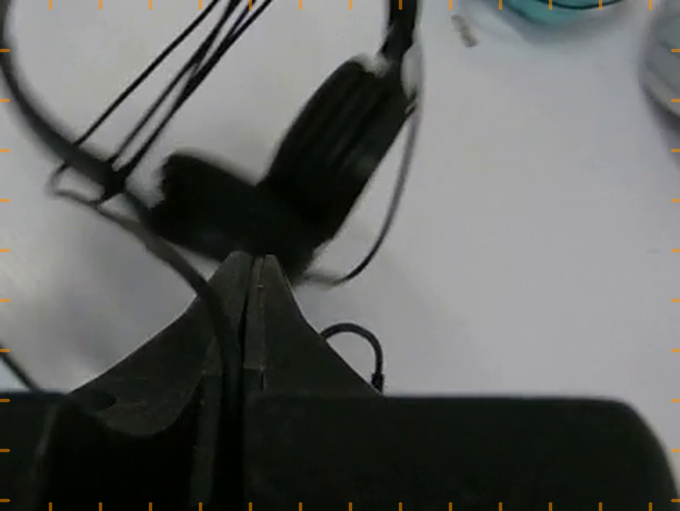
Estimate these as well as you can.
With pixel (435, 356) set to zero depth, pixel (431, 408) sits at -38.6 centimetres.
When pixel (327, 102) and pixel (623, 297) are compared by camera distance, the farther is pixel (623, 297).
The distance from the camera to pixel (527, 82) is 52.7 centimetres.
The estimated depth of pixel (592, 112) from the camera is 53.3 centimetres.
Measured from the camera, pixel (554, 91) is 53.0 centimetres away.
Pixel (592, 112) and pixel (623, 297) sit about 14.3 centimetres from each other.
